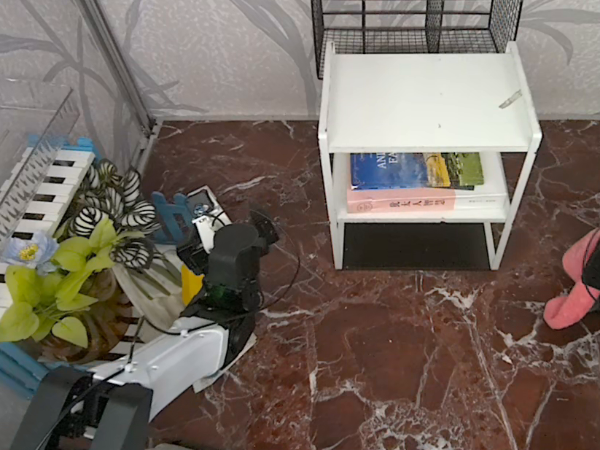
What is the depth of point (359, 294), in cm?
95.9
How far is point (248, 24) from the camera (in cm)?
108.7
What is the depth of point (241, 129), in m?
1.22
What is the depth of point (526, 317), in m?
0.93
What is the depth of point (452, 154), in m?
0.87
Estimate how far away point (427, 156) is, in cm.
86.6
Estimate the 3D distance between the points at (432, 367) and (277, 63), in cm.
69.3
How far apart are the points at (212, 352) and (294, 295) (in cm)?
34.6
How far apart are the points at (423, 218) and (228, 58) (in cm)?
58.2
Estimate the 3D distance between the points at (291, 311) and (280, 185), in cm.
28.2
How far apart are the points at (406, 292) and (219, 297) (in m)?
0.38
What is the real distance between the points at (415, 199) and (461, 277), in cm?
22.4
